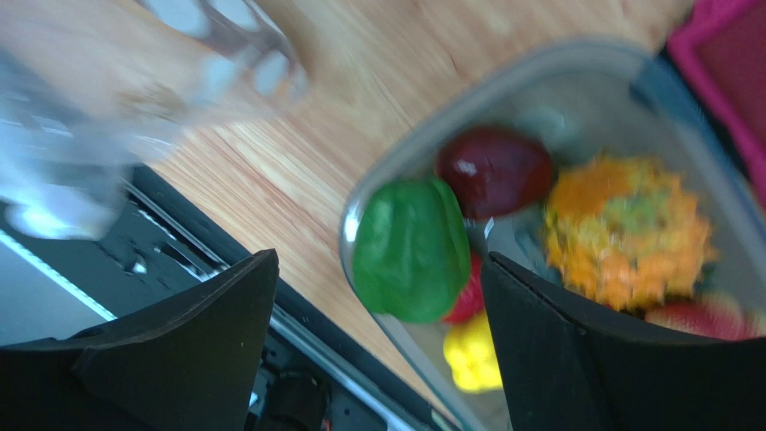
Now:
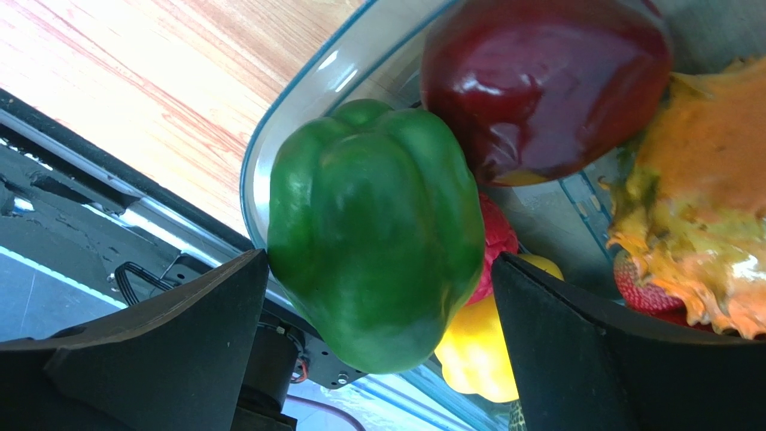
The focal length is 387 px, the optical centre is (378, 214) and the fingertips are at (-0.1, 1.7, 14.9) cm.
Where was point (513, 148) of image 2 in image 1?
[483, 196]
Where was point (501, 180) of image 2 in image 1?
[480, 214]
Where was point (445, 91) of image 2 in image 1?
[447, 169]
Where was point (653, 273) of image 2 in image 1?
[569, 269]
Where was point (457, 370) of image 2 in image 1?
[464, 367]
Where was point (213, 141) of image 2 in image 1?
[296, 218]
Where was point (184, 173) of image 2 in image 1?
[269, 243]
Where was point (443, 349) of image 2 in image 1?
[451, 351]
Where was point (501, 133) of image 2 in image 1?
[477, 188]
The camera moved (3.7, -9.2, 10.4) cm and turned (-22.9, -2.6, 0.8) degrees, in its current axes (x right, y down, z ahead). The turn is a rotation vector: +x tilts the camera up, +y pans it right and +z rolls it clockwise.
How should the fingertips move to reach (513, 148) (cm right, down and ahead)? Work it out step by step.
Same point in image 1: (483, 196)
Lens distortion: small
Without the rotation = (483, 196) rotated by (22.9, 2.6, -0.8) degrees = (513, 25)
Shift in y = 25 − 148 = -123 px
Pixels from centre = 25 − 214 = -189 px
Depth = (focal length × move down − pixels from centre × move ahead) ÷ shift = (387 × (-9.2) − (-189) × 10.4) ÷ (-123) = (-3560.4 − (-1965.6)) ÷ (-123) = -1594.8 ÷ (-123) = 13.0 cm
Right of the camera = (x − centre x) × depth ÷ focal length = (513 − 378) × 13.0 ÷ 387 = 4.5 cm
Down from the camera = (y − centre y) × depth ÷ focal length = (148 − 214) × 13.0 ÷ 387 = -2.2 cm
From the fingertips = (right, down, depth) − fingertips = (4.5, -2.2, 13.0) − (-0.1, 1.7, 14.9) = (4.6, -3.9, -1.9) cm
Between the fingers? no
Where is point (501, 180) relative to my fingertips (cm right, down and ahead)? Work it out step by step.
Same point in image 1: (480, 214)
Lens distortion: small
Without the rotation = (480, 214) rotated by (22.9, 2.6, -0.8) degrees = (508, 48)
Shift in y = 48 − 180 = -132 px
Pixels from centre = 48 − 214 = -166 px
Depth = (focal length × move down − pixels from centre × move ahead) ÷ shift = (387 × (-9.2) − (-166) × 10.4) ÷ (-132) = (-3560.4 − (-1726.4)) ÷ (-132) = -1834 ÷ (-132) = 13.9 cm
Right of the camera = (x − centre x) × depth ÷ focal length = (501 − 378) × 13.9 ÷ 387 = 4.4 cm
Down from the camera = (y − centre y) × depth ÷ focal length = (180 − 214) × 13.9 ÷ 387 = -1.2 cm
From the fingertips = (right, down, depth) − fingertips = (4.4, -1.2, 13.9) − (-0.1, 1.7, 14.9) = (4.5, -2.9, -1.0) cm
Between the fingers? no
